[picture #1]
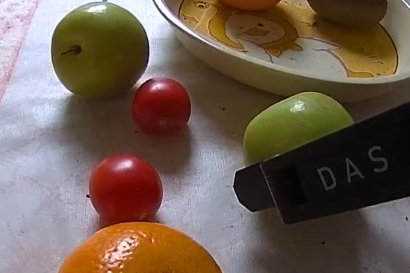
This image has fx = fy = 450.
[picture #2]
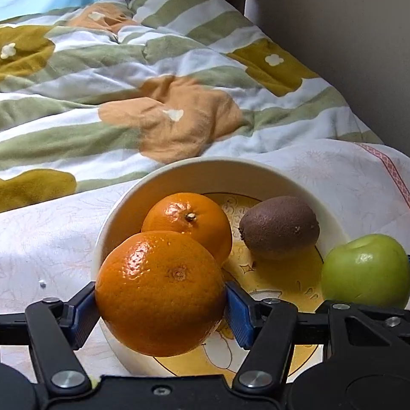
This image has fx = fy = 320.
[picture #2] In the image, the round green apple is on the right.
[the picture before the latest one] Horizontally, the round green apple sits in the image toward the left.
